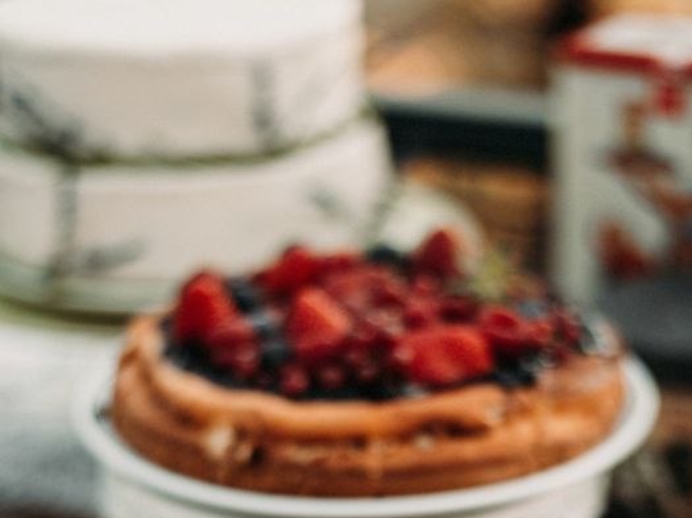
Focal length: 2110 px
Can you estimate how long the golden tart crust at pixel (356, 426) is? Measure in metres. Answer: 0.248 metres
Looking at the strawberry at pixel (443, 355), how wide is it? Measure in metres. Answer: 0.030 metres
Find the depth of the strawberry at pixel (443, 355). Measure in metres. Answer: 1.077 metres
